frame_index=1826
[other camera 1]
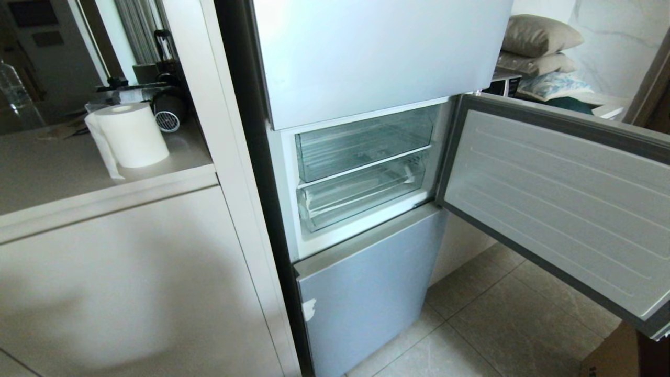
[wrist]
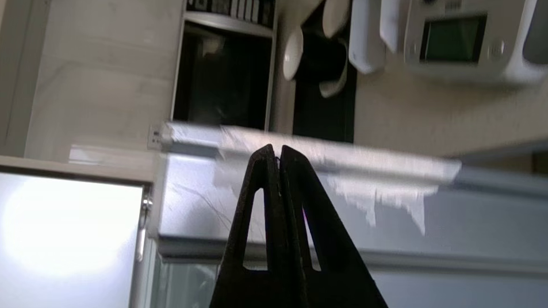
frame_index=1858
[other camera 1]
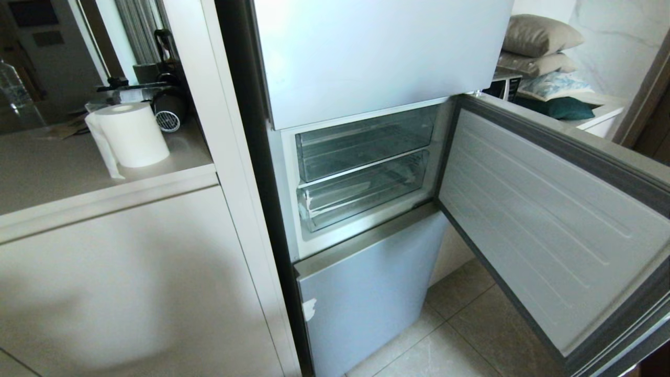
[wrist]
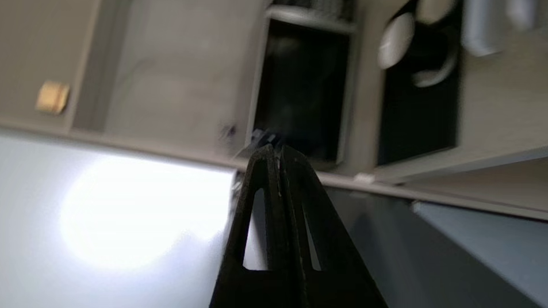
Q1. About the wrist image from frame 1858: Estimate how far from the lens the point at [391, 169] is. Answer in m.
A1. Roughly 0.857 meters from the viewpoint.

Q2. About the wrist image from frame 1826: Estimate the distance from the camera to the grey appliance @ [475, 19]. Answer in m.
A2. It's 0.367 meters away.

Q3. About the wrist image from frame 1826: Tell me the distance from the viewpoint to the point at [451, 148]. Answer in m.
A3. About 0.441 meters.

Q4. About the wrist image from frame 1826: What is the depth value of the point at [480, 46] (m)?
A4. It's roughly 0.359 meters from the lens.

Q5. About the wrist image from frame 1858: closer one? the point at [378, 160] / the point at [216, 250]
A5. That would be the point at [216, 250].

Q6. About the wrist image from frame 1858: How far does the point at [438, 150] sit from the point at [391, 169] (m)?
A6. About 0.169 meters, straight-line.

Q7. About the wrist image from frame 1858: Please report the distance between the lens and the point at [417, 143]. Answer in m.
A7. Close to 0.771 meters.

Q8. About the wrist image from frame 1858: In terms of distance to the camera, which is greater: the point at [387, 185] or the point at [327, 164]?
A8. The point at [327, 164] is more distant.

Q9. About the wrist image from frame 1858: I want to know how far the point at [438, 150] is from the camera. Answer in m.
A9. Roughly 0.697 meters from the viewpoint.

